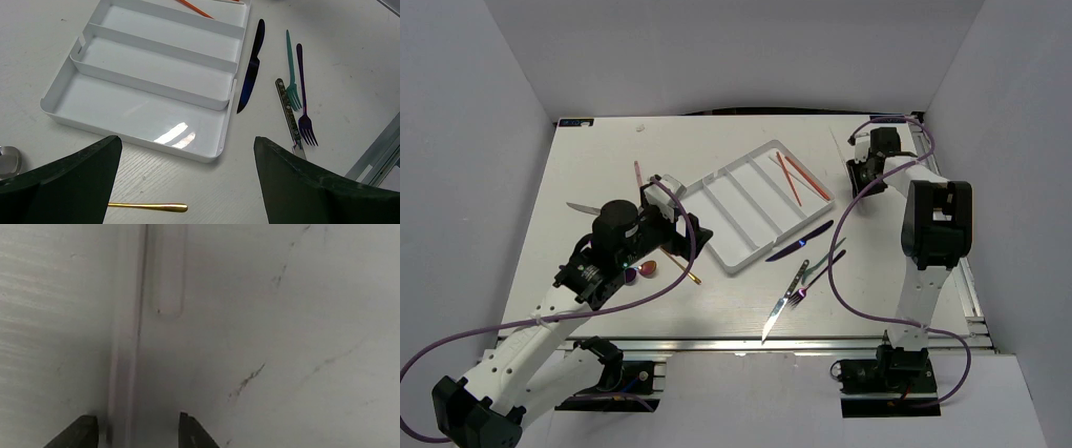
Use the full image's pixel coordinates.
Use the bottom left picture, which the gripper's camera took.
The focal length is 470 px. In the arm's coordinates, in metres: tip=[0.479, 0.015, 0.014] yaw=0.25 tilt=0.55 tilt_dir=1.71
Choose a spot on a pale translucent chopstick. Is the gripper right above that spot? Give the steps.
Pale translucent chopstick: at (133, 259)
Spot straight below the gripper: (137, 423)
Offset right in the picture ≈ -0.001 m
Offset up in the picture ≈ 0.051 m
Picture right, in the arm's axes = (cos(yaw), sin(yaw)) = (cos(0.25), sin(0.25)) = (0.969, 0.247)
Picture up, in the arm's axes = (-sin(yaw), cos(yaw)) = (-0.247, 0.969)
Move = offset right × picture right + offset up × picture up = -0.001 × (0.969, 0.247) + 0.051 × (-0.247, 0.969) = (-0.014, 0.049) m
Goal = tip + move = (0.479, 0.015) + (-0.014, 0.049) = (0.465, 0.064) m
Length of the move = √((-0.014)² + 0.049²) = 0.051 m
Lined up (within 0.02 m)? 0.051 ≥ 0.02, so no
